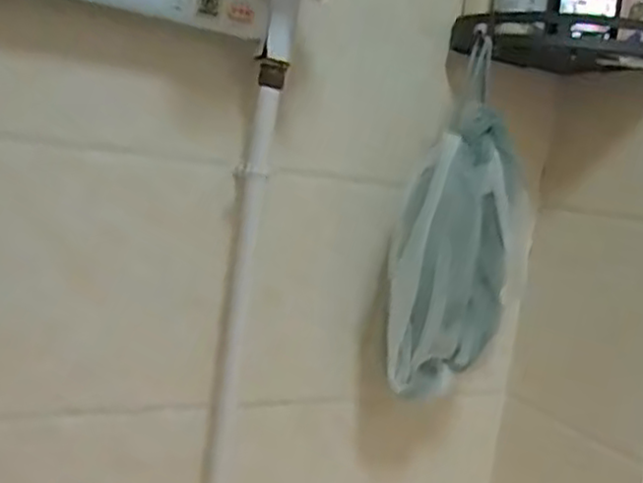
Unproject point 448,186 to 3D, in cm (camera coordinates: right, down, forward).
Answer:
(15.3, -6.6, 86.3)

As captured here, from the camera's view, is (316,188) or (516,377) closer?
(316,188)

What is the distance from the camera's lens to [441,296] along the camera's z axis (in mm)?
890

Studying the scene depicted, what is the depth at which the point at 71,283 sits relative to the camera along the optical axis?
2.836 feet

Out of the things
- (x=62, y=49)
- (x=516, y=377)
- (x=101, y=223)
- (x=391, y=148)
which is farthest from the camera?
(x=516, y=377)

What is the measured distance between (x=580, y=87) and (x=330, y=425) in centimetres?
60.1

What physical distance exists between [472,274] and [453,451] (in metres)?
0.354

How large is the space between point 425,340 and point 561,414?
297 millimetres

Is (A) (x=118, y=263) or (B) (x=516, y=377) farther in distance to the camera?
(B) (x=516, y=377)

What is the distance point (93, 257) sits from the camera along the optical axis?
2.824 ft

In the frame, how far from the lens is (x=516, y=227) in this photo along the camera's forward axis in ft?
3.034

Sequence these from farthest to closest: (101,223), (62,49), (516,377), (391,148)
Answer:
(516,377) → (391,148) → (101,223) → (62,49)

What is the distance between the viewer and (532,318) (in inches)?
41.18

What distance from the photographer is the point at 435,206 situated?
0.862 m

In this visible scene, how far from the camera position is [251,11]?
78.8cm

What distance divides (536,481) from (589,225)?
0.420 metres

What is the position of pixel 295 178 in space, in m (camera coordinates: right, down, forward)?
(-0.030, -0.074, 0.861)

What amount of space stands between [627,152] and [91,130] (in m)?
0.660

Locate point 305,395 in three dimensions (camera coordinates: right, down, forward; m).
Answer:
(-0.021, 0.204, 0.958)

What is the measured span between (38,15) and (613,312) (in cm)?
76.7

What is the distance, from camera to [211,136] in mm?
857

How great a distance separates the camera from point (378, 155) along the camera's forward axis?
3.063 ft

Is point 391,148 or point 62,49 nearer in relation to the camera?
point 62,49
